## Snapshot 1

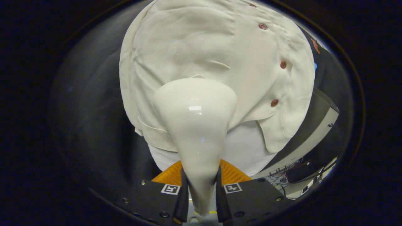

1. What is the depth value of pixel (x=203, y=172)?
9 centimeters
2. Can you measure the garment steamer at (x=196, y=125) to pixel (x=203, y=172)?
6 centimeters
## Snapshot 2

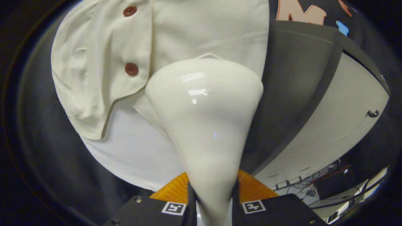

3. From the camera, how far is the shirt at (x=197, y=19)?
7 centimeters
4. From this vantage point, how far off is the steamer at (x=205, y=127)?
10 centimeters
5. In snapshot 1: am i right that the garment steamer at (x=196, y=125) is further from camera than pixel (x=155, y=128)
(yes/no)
no
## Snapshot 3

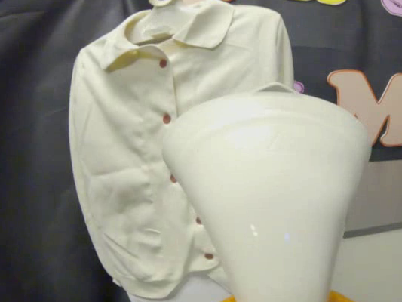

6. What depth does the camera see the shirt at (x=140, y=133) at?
37 centimeters
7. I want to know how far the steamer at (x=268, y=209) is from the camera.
9 centimeters
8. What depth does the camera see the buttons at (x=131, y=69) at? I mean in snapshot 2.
11 centimeters
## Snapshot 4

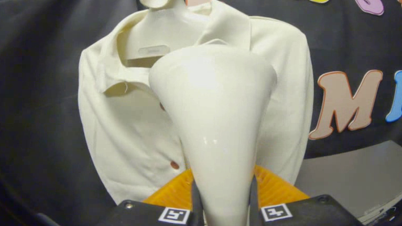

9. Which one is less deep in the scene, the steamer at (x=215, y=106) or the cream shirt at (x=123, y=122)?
the steamer
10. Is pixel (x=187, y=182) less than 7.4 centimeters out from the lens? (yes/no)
no
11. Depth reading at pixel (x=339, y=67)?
42 centimeters
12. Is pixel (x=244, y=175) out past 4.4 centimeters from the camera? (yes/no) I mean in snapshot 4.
yes
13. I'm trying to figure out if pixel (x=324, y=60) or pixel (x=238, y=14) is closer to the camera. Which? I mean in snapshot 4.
pixel (x=238, y=14)
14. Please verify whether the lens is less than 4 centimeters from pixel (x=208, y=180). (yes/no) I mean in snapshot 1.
no
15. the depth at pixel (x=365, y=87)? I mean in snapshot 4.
41 centimeters
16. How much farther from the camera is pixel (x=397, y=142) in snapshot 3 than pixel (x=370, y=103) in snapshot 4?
19 centimeters
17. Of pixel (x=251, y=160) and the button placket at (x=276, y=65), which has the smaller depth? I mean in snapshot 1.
the button placket at (x=276, y=65)
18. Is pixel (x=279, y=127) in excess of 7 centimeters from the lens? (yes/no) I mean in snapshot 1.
yes
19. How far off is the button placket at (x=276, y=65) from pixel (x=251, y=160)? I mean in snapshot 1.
25 centimeters
